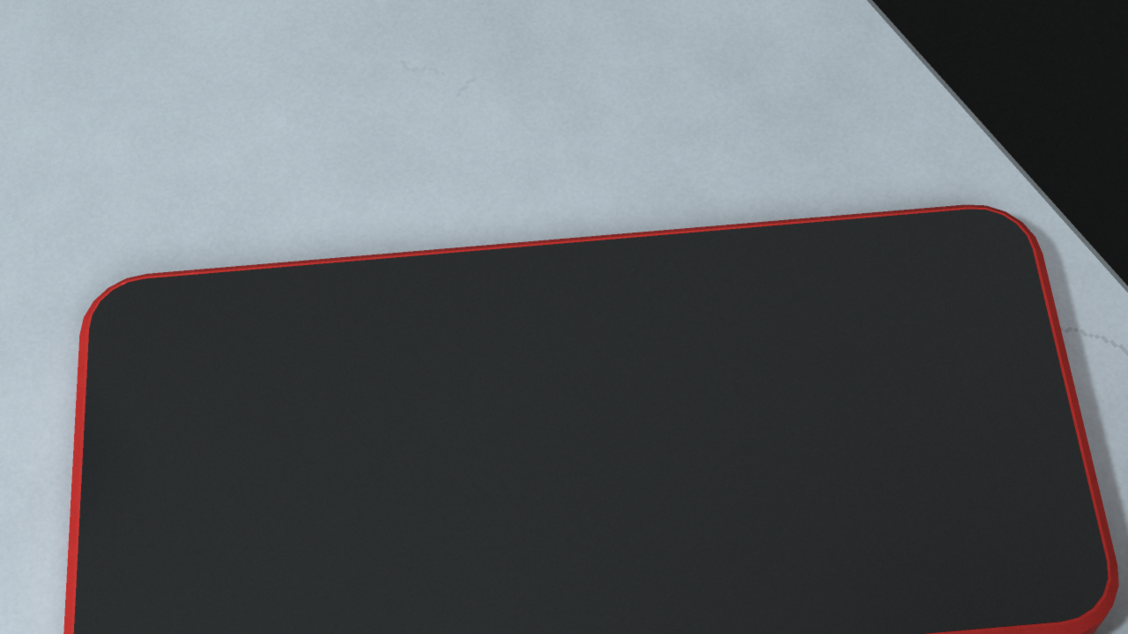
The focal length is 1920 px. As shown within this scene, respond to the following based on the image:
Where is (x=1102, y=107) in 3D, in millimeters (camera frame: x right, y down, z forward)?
(274, -106, 974)

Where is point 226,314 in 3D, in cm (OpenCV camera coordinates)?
(-5.5, 0.0, 31.5)

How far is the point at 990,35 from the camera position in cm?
103.8

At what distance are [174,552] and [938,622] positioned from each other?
4.58 inches

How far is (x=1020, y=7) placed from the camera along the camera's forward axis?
39.23 inches

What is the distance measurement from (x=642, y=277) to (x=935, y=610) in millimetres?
72

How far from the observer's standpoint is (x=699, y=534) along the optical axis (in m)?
0.293

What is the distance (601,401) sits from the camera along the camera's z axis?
0.305 metres

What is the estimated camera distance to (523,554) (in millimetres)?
292

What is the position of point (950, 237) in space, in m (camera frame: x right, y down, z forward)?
(0.064, -0.013, 0.318)

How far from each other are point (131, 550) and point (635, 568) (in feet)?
0.254

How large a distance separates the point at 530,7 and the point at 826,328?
0.292ft

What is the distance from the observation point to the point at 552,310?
12.34 inches

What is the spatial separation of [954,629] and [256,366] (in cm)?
11.7

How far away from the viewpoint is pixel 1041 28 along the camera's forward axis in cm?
98.9

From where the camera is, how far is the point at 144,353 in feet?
1.023

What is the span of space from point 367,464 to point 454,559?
21 millimetres

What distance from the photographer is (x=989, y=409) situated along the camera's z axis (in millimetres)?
302
